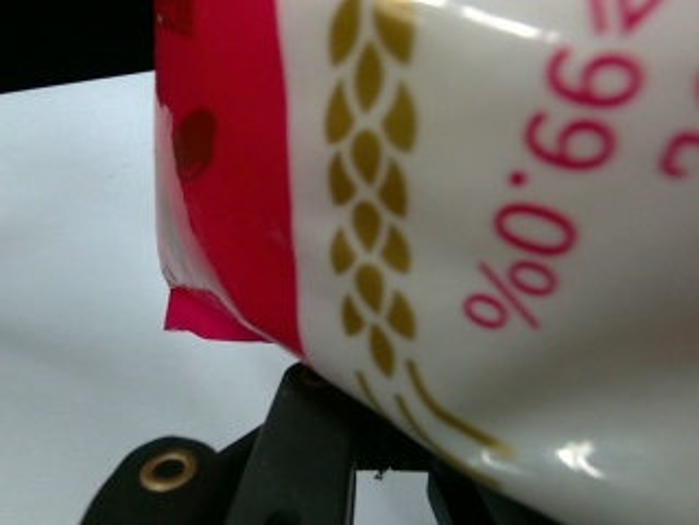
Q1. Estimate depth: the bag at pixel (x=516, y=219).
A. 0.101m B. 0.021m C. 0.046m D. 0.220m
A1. C.

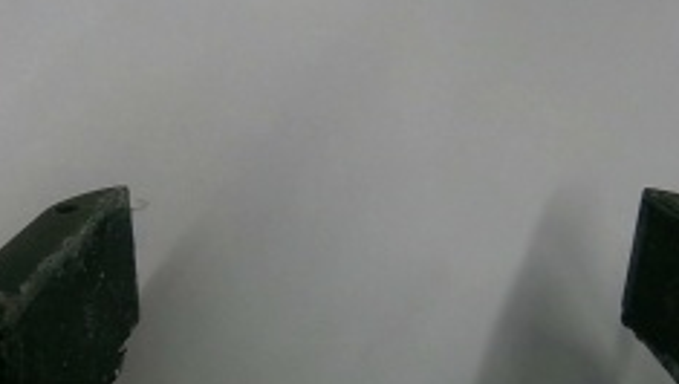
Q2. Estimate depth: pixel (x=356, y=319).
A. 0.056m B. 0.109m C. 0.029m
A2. B.

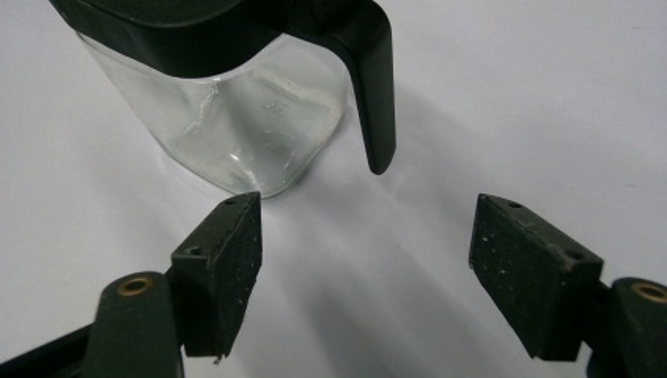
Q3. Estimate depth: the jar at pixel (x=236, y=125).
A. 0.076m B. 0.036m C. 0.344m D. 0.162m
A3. D.

